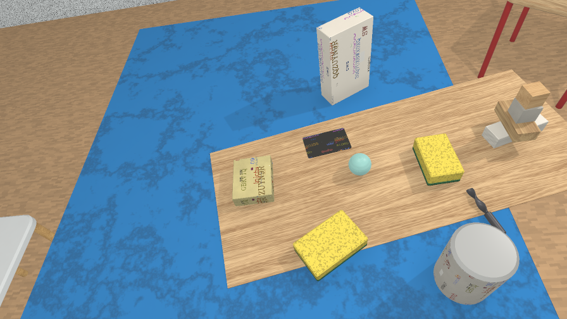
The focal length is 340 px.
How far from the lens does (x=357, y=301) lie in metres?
0.496

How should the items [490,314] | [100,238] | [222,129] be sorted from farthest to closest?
[222,129]
[100,238]
[490,314]

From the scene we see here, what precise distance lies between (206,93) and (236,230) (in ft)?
1.218

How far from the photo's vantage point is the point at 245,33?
94.0 cm

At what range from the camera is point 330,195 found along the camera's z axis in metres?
0.603

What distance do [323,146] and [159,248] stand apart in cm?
35.2

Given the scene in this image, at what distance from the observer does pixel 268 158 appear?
2.094ft

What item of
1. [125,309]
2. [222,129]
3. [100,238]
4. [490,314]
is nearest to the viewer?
[490,314]

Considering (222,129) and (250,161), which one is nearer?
(250,161)

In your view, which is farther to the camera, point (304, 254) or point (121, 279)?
point (121, 279)

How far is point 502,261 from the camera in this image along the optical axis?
0.396 metres

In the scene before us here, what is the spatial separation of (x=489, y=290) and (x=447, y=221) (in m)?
0.144

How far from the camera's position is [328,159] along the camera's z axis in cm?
65.0

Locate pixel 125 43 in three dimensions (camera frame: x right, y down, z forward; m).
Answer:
(-1.182, -0.865, 2.566)

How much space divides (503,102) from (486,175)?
0.138 metres

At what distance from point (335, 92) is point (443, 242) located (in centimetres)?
35.0

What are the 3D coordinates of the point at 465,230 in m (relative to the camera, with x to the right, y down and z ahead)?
(0.225, 0.088, 0.423)

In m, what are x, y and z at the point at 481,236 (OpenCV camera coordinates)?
(0.240, 0.093, 0.416)

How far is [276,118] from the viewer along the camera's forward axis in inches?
28.95

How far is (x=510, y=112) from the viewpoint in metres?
0.589

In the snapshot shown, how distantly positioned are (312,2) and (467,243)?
2465mm

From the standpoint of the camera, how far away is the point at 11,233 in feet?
3.672
